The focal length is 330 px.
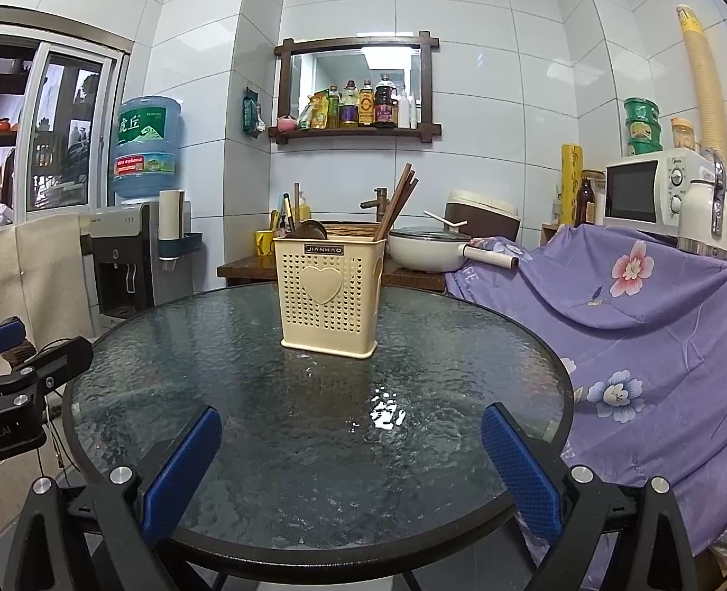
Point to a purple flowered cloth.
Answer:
(667, 330)

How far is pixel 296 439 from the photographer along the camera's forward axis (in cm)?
27.0

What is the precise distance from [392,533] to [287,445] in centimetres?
12.5

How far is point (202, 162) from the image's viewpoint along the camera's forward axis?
1.070m

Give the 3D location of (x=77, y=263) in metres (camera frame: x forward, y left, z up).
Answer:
(0.869, 1.068, 0.138)

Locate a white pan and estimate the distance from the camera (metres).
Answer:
(429, 251), 0.989 metres

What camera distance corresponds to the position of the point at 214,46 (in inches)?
36.81

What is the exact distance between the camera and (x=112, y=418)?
25.2cm

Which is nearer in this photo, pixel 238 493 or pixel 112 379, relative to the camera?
pixel 238 493

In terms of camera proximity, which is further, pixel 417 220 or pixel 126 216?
pixel 417 220

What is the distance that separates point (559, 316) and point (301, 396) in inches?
28.10

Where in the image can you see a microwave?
[656, 193]

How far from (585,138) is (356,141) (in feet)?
3.538

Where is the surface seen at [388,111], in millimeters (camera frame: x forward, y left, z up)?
(1194, -109, 763)

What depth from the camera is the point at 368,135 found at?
1.346 metres

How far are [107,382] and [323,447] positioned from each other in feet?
0.998

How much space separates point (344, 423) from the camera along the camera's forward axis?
0.982ft

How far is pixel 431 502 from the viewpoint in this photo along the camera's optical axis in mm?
201

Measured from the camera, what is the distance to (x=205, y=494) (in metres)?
0.189

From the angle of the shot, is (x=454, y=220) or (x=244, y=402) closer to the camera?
(x=244, y=402)
